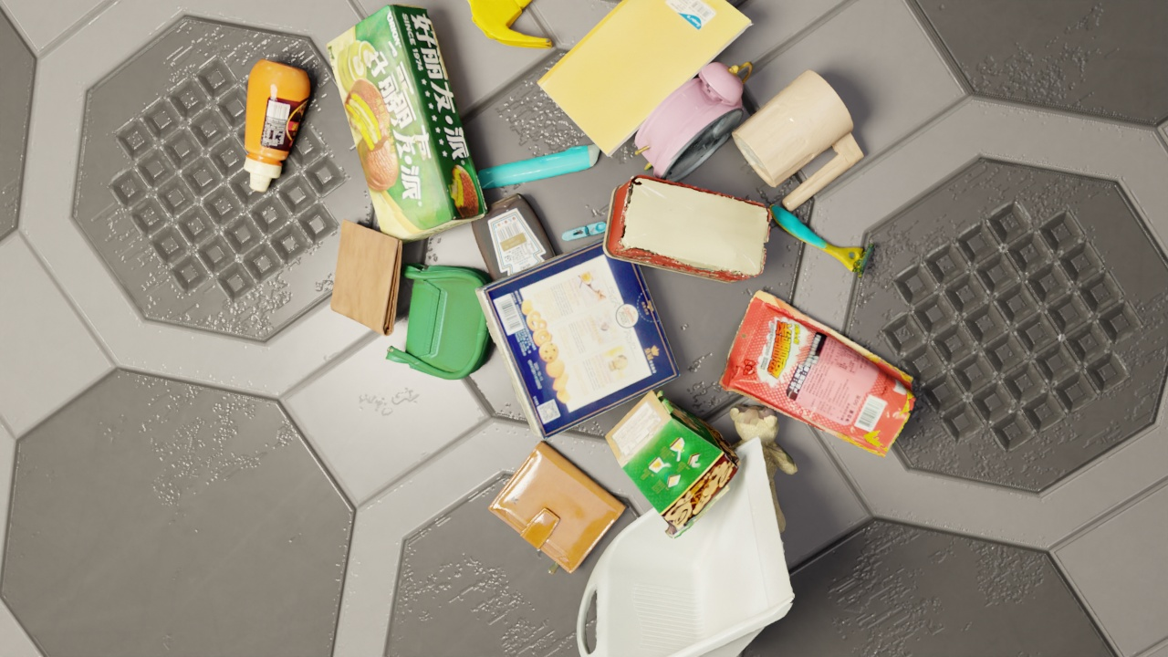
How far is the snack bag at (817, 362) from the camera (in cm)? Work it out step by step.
Edge pixels: (735, 336), (911, 412)
Actual size across the line of sight ≈ 21.8 cm
Size in the image = √((911 - 735)² + (412 - 336)²) = 192 px
Focal length ≈ 840 px
Depth = focal length · actual size / size in the image = 840 · 21.8 / 192 = 95.4 cm
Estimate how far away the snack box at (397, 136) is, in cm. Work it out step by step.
Edge pixels: (374, 13), (438, 233)
Actual size across the line of sight ≈ 25.6 cm
Size in the image = √((438 - 374)² + (233 - 13)²) = 229 px
Depth = focal length · actual size / size in the image = 840 · 25.6 / 229 = 93.9 cm
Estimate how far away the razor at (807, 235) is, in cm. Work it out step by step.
Edge pixels: (770, 212), (870, 256)
Actual size across the line of sight ≈ 12.5 cm
Size in the image = √((870 - 770)² + (256 - 212)²) = 109 px
Depth = focal length · actual size / size in the image = 840 · 12.5 / 109 = 96.3 cm
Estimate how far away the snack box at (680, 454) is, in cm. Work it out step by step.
Edge pixels: (625, 415), (712, 502)
Actual size across the line of sight ≈ 13.7 cm
Size in the image = √((712 - 625)² + (502 - 415)²) = 123 px
Depth = focal length · actual size / size in the image = 840 · 13.7 / 123 = 93.6 cm
